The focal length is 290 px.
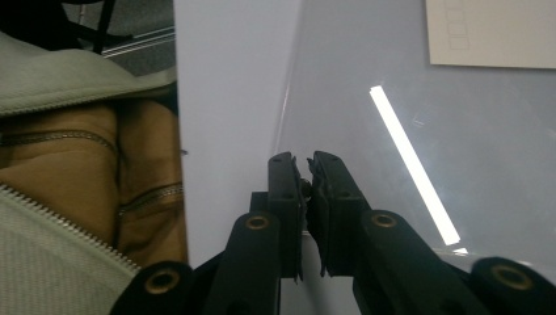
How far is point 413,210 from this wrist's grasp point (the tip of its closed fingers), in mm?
48

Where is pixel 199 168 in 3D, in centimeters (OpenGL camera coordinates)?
(-3.6, -0.5, -13.4)

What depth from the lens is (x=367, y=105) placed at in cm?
13.7

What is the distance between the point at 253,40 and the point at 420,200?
12.3 cm

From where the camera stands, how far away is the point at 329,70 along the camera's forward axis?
0.489ft

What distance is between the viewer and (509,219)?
0.107m

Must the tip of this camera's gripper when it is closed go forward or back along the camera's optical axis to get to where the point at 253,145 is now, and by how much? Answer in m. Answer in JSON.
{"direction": "forward", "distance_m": 0.023}

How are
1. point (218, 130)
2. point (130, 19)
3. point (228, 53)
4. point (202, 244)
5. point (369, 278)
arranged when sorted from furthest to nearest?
1. point (130, 19)
2. point (228, 53)
3. point (218, 130)
4. point (202, 244)
5. point (369, 278)

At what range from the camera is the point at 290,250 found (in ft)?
0.254

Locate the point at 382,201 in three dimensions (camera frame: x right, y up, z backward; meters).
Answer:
(0.043, -0.018, -0.116)

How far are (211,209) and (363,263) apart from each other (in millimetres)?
76

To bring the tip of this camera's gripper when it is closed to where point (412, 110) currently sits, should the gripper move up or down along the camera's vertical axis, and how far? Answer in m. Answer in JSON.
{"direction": "up", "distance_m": 0.028}

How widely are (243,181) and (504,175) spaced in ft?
0.354

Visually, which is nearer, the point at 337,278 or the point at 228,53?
the point at 337,278

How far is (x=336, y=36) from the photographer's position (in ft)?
0.523

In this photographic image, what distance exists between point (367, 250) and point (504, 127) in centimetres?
10.4

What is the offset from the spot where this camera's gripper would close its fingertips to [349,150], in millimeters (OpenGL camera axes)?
(23, 10, -16)

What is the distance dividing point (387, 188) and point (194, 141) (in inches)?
3.62

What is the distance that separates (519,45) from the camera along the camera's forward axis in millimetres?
141

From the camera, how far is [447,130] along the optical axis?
126 millimetres

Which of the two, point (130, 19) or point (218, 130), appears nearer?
point (218, 130)

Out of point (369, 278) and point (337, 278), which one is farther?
point (337, 278)

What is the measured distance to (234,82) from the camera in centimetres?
15.5

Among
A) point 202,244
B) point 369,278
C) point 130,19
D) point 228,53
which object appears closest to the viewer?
point 369,278

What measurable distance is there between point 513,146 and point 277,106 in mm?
104

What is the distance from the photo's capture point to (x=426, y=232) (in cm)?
10.9

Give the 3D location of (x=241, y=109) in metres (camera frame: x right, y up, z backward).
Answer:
(-0.018, 0.024, -0.146)
